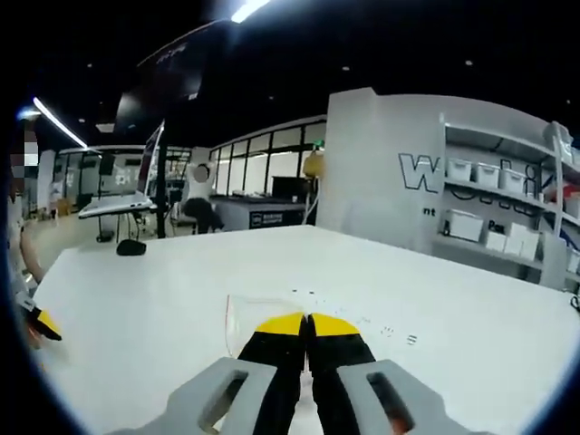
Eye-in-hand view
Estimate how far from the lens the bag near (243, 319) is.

It's about 24.6 centimetres away.

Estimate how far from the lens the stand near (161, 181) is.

It's about 57.9 centimetres away.

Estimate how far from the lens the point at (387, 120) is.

It's about 215.9 centimetres away.

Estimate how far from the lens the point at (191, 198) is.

It's about 229.5 centimetres away.

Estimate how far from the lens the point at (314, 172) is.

It's about 249.5 centimetres away.

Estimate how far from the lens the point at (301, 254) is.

It's about 58.3 centimetres away.

